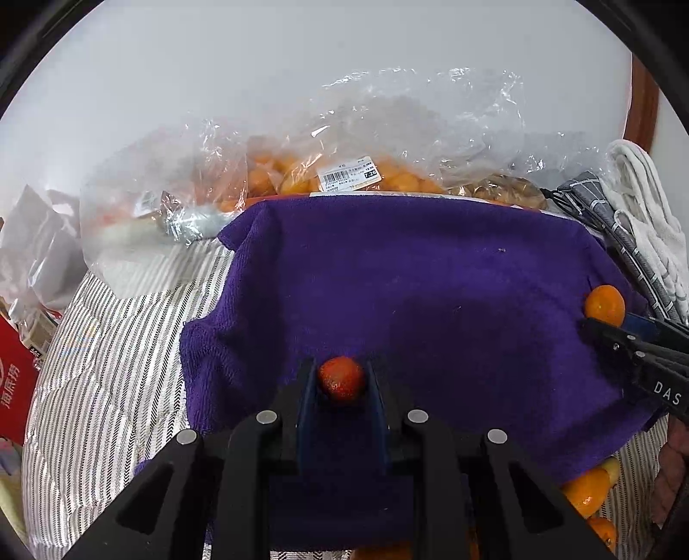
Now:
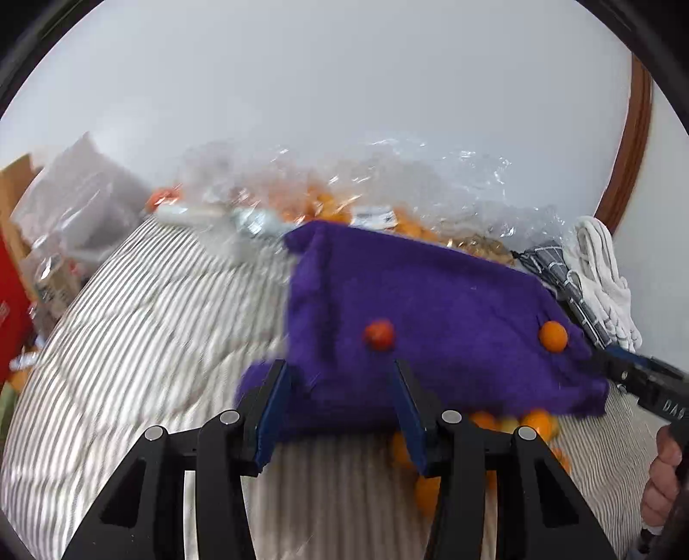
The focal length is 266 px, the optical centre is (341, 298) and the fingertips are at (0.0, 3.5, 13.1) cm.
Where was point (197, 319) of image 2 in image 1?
[135, 378]
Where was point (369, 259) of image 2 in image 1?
[340, 240]
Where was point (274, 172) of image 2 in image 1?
[206, 156]
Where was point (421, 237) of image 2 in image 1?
[419, 190]
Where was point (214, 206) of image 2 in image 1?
[144, 221]
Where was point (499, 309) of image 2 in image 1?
[531, 278]
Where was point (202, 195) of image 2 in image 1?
[130, 211]
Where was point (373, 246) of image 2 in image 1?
[343, 219]
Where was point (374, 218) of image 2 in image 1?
[350, 176]
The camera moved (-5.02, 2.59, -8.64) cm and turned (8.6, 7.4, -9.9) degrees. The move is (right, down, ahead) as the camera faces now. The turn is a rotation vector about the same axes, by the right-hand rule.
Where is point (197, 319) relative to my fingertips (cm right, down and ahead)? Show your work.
Same point in image 1: (135, 378)
Lens distortion: too large to triangulate
Estimated depth ≈ 19.0 cm
Right of the camera ≈ -11.5 cm
Down from the camera ≈ 1.7 cm
Offset = (right, down, depth) − fingertips = (-11.5, 1.7, 19.0) − (0.0, 3.5, 13.1) = (-11.5, -1.8, 5.9) cm
Would closing now pinch that exact spot? no
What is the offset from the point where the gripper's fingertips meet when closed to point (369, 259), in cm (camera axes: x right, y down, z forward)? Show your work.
Same point in image 1: (340, 240)
Lens distortion: small
With the camera's turn undone = (340, 240) rotated by (-8.6, -7.4, 9.9) degrees = (312, 278)
Parallax in x = 312 − 369 = -57 px
Pixels from centre = 312 − 341 = -29 px
Depth = (focal length × move right − pixels from centre × move ahead) / parallax = (266 × (-5.02) − (-29) × (-8.64)) / (-57) = (-1335.32 − 250.56) / (-57) = -1585.88 / (-57) = 27.8 cm
Right of the camera = (x − centre x) × depth / focal length = (369 − 341) × 27.8 / 266 = 2.9 cm
Down from the camera = (y − centre y) × depth / focal length = (259 − 298) × 27.8 / 266 = -4.1 cm
Offset = (right, down, depth) − fingertips = (2.9, -4.1, 27.8) − (0.0, 3.5, 13.1) = (2.9, -7.6, 14.7) cm
Would closing now pinch that exact spot? no
